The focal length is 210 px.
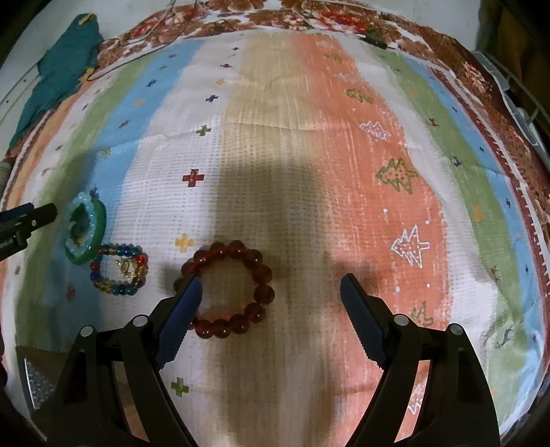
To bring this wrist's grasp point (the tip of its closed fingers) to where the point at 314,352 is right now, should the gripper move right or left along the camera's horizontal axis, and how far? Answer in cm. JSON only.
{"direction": "right", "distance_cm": 2.6}

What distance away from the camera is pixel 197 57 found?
11.35 inches

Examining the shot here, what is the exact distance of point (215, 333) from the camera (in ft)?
0.397

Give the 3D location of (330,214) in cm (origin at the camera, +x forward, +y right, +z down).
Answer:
(16.1, 4.3, -0.8)

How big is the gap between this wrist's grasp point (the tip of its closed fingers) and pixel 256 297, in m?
0.016

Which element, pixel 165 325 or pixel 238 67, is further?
pixel 238 67

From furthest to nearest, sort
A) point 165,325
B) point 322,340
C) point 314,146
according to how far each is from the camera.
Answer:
point 314,146, point 322,340, point 165,325

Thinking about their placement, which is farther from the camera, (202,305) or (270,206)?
(270,206)

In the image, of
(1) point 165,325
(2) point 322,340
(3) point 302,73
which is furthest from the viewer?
(3) point 302,73

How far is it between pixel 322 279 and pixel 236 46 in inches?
17.28

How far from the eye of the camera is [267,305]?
134 mm

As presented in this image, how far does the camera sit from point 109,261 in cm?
14.5

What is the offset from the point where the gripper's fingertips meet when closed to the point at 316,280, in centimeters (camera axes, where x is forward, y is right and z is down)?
(1.3, 2.8, 0.3)

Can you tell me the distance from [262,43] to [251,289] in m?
0.444

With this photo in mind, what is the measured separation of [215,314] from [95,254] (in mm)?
136

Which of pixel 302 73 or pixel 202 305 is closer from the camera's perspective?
pixel 202 305

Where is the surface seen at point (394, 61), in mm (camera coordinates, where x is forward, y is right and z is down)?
(316, 274, -374)

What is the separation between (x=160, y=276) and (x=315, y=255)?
11.7 cm

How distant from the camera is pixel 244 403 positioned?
0.340ft

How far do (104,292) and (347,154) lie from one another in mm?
256

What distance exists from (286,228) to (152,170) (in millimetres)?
142

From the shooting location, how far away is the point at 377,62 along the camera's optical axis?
0.296 meters

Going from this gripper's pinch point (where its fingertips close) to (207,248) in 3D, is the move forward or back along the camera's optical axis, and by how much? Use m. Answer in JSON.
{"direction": "forward", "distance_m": 0.020}

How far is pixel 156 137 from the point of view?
19.6cm

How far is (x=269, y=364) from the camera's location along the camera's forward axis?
0.386ft

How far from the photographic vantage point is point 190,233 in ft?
0.504

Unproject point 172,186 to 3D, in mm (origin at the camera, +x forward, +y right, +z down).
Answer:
(170, -91, -33)
